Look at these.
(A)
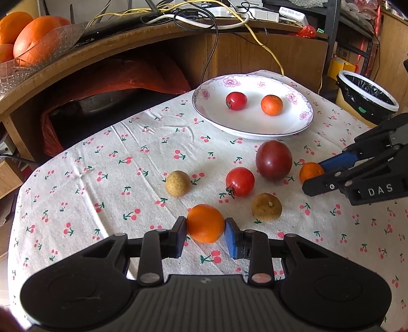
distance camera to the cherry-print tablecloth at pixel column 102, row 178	20.0 centimetres.
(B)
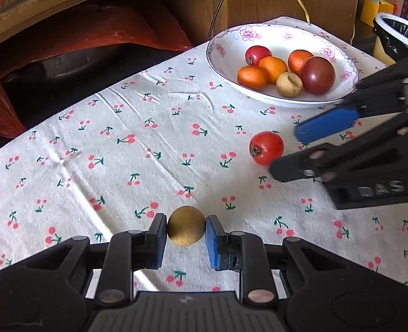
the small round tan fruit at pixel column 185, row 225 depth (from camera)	14.1 centimetres.
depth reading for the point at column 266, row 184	19.4 centimetres.
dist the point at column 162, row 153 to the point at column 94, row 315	16.9 centimetres.
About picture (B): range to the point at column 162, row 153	21.3 centimetres.
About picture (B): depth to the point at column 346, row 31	50.8 centimetres.
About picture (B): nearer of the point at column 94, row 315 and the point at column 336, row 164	The point at column 94, row 315.
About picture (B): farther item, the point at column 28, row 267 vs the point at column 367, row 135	The point at column 367, row 135.
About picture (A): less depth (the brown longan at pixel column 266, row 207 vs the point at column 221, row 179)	The brown longan at pixel column 266, row 207.
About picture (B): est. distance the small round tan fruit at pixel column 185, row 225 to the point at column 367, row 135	10.9 centimetres.
